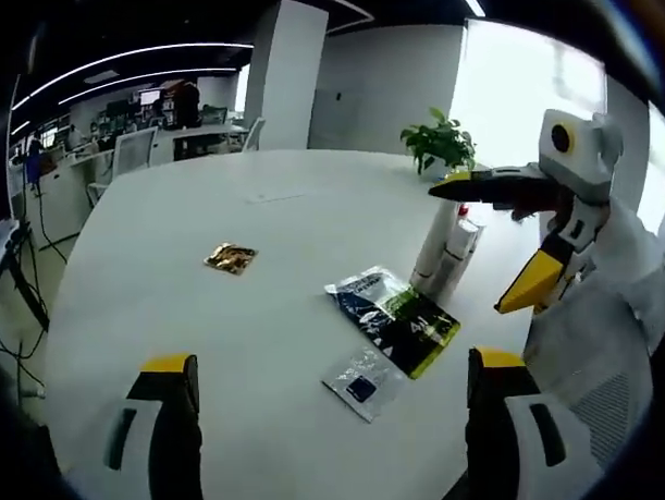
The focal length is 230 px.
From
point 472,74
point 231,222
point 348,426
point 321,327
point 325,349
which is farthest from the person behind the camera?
point 472,74

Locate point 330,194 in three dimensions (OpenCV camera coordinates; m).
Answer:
(-0.006, -0.150, 0.609)

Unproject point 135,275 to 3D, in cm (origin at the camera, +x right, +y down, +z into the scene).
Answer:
(-29.4, 3.8, 24.8)

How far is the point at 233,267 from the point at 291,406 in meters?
0.21

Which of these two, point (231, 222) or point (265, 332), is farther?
point (231, 222)

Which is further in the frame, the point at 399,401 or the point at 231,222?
the point at 231,222

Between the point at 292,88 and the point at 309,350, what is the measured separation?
3.11m

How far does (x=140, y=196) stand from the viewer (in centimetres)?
46.1

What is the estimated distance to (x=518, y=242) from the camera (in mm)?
594

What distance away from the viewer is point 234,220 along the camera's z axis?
41.8cm

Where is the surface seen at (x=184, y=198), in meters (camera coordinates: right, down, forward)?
(-0.365, -0.125, 0.473)

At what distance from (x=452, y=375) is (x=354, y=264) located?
220 millimetres

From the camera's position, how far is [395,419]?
0.16 m

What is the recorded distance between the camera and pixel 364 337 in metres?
0.25

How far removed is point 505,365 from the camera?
0.07 m

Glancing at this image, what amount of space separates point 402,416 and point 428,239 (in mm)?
215

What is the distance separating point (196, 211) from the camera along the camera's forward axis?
429 mm

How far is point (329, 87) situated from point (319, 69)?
1.765 ft

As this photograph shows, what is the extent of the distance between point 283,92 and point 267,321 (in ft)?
9.86

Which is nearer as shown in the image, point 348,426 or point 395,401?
point 348,426

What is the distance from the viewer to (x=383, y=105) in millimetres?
2562

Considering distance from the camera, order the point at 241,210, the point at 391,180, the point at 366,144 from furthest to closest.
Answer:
the point at 366,144
the point at 391,180
the point at 241,210

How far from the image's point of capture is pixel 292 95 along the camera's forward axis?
2.44 metres
